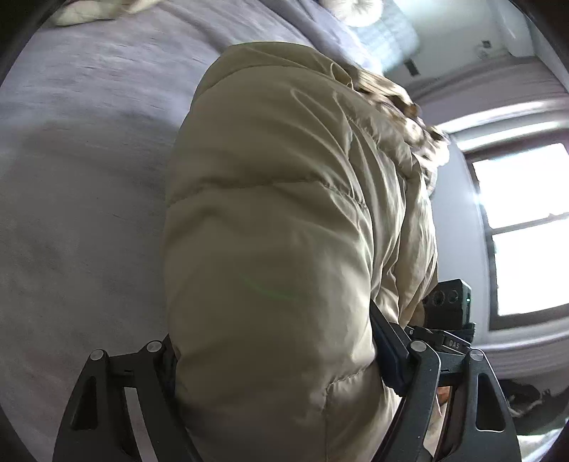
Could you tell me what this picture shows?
A wide-angle view from a gripper shows a puffy olive-beige padded item filling the middle of the frame, with a grey surface behind it and a bright window to the right.
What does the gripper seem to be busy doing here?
handling a piece of clothing
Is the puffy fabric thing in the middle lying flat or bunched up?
bunched up
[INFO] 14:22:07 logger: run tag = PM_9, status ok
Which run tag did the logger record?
The logger recorded the run tag PM_9.
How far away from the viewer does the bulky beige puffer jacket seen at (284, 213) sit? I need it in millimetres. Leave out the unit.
78
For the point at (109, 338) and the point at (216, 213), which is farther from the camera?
point at (109, 338)
